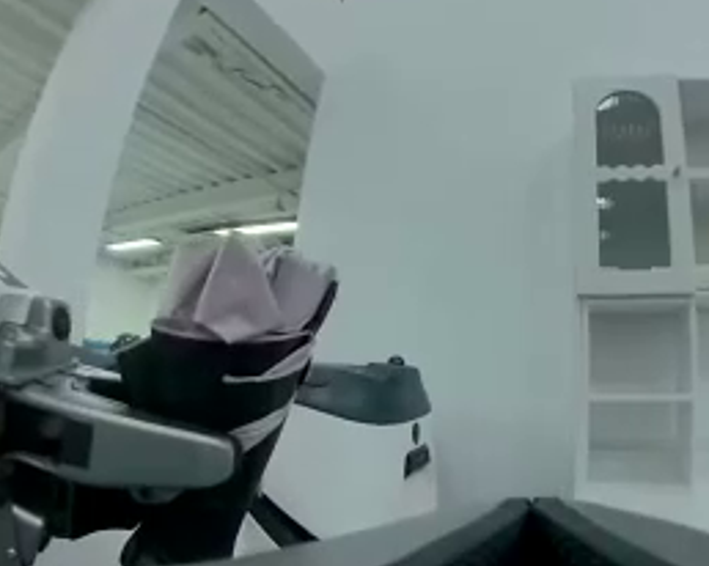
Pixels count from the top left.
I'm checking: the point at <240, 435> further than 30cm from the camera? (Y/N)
Y.
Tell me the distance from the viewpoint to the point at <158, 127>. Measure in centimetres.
It's roughly 283.9cm from the lens.
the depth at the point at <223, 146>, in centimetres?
It's about 302.3cm away.
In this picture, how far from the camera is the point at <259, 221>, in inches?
Approximately 142.8in.
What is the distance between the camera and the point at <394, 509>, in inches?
The point at <394, 509> sits about 31.3in away.
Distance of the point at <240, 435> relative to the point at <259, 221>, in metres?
Just about 3.218m.
